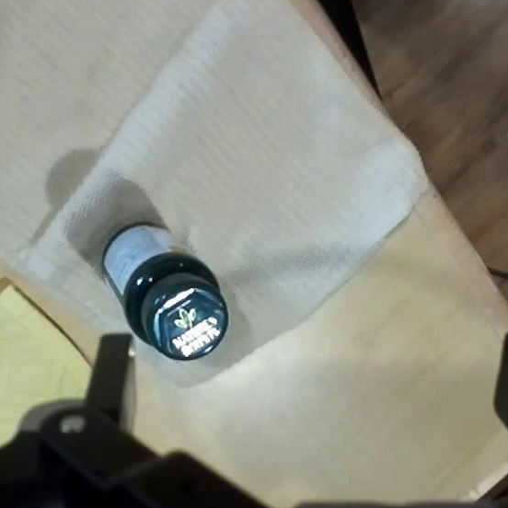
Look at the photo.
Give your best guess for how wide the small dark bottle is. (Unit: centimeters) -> Approx. 4.6 cm
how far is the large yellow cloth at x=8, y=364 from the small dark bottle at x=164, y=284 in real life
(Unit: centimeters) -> Approx. 13.9 cm
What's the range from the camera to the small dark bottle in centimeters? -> Approx. 31.5 cm
